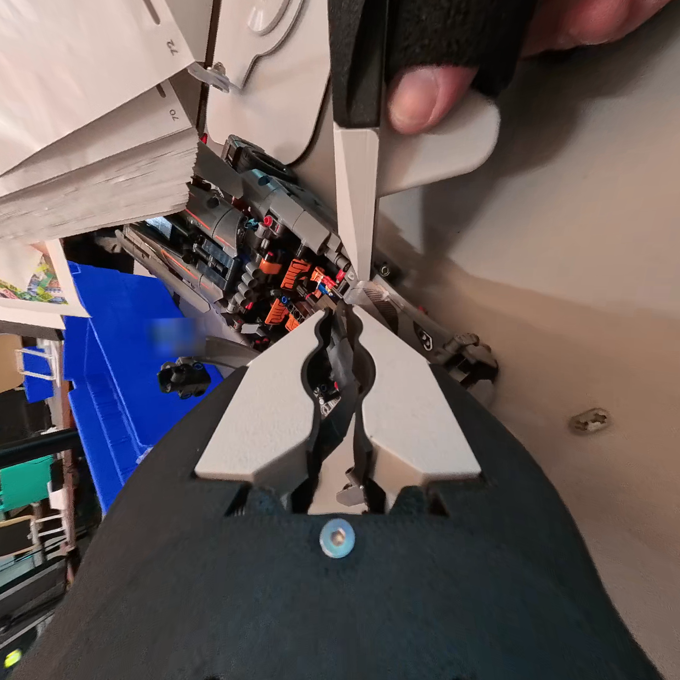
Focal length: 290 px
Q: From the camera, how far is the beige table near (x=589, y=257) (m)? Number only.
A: 0.128
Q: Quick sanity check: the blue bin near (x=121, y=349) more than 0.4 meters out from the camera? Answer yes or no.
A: no
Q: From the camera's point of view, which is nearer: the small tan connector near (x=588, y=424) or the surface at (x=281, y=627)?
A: surface at (x=281, y=627)
